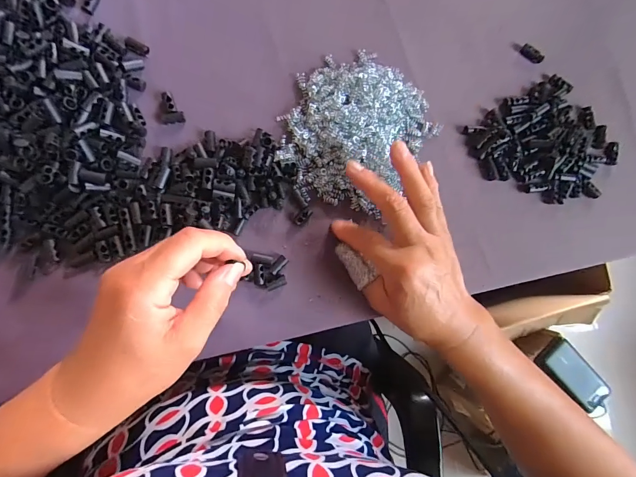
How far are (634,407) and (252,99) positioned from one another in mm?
1868

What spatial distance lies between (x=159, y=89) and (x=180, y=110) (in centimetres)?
2.5

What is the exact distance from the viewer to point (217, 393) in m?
0.297

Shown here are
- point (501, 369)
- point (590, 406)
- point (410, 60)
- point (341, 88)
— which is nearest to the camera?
point (501, 369)

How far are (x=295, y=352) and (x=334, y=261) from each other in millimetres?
143

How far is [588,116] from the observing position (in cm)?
36.5

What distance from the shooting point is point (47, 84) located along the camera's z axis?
27.1 centimetres

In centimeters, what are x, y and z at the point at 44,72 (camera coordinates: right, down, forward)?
(-21.7, -13.2, 27.2)

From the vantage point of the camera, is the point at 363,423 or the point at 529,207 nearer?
the point at 363,423

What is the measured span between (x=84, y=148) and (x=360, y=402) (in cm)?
37.9

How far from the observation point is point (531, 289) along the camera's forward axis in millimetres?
818

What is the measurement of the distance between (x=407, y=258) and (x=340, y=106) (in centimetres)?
14.9

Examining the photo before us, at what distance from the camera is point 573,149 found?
1.172 ft

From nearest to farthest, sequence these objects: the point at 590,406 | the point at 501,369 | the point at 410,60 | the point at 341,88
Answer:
the point at 501,369
the point at 341,88
the point at 410,60
the point at 590,406

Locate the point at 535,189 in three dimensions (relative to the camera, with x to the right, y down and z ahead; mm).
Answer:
(221, -50, 348)

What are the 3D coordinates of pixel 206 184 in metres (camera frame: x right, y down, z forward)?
(-0.093, -0.045, 0.285)

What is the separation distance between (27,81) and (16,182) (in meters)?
0.080

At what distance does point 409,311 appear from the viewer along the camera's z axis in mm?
265

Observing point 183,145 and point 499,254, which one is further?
point 499,254

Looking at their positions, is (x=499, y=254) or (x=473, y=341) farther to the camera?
(x=499, y=254)

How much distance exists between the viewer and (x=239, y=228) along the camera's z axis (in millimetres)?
298

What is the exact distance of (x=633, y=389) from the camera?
50.96 inches

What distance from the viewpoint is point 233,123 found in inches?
12.20
